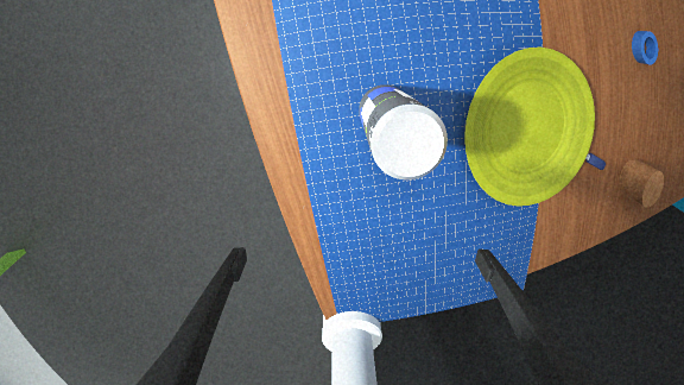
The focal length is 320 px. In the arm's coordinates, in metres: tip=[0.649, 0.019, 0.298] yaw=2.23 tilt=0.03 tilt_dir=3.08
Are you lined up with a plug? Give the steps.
Plug: at (595, 161)
Spot straight below the gripper: (347, 127)
Offset right in the picture: about 0.347 m
Offset up in the picture: about -0.029 m
Picture right, in the arm's axes = (cos(yaw), sin(yaw)) = (cos(2.23), sin(2.23)) = (-0.612, 0.790)
Picture up, in the arm's axes = (-sin(yaw), cos(yaw)) = (-0.790, -0.612)
Move = offset right * picture right + offset up * picture up = 0.347 * (-0.612, 0.790) + (-0.029) * (-0.790, -0.612) = (-0.189, 0.292) m
Target = tip + move = (0.649, 0.019) + (-0.189, 0.292) = (0.460, 0.311) m
Length of the move = sqrt((-0.189)^2 + 0.292^2) = 0.348 m
Lined up (within 0.02 m)? 0.348 >= 0.02, so no
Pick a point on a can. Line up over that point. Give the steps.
Can: at (401, 133)
Spot straight below the gripper: (347, 127)
Offset right in the picture: about 0.030 m
Offset up in the picture: about 0.029 m
Picture right, in the arm's axes = (cos(yaw), sin(yaw)) = (cos(2.23), sin(2.23)) = (-0.612, 0.790)
Picture up, in the arm's axes = (-sin(yaw), cos(yaw)) = (-0.790, -0.612)
Move = offset right * picture right + offset up * picture up = 0.030 * (-0.612, 0.790) + 0.029 * (-0.790, -0.612) = (-0.041, 0.006) m
Target = tip + move = (0.649, 0.019) + (-0.041, 0.006) = (0.608, 0.025) m
Length of the move = sqrt((-0.041)^2 + 0.006^2) = 0.041 m
Lined up before moving (within 0.02 m)? 0.041 >= 0.02, so no
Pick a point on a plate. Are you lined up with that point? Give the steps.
Plate: at (530, 126)
Spot straight below the gripper: (347, 127)
Offset right in the picture: about 0.217 m
Offset up in the picture: about 0.011 m
Picture right, in the arm's axes = (cos(yaw), sin(yaw)) = (cos(2.23), sin(2.23)) = (-0.612, 0.790)
Picture up, in the arm's axes = (-sin(yaw), cos(yaw)) = (-0.790, -0.612)
Move = offset right * picture right + offset up * picture up = 0.217 * (-0.612, 0.790) + 0.011 * (-0.790, -0.612) = (-0.141, 0.165) m
Target = tip + move = (0.649, 0.019) + (-0.141, 0.165) = (0.508, 0.184) m
Length of the move = sqrt((-0.141)^2 + 0.165^2) = 0.217 m
Lined up (within 0.02 m)? 0.217 >= 0.02, so no
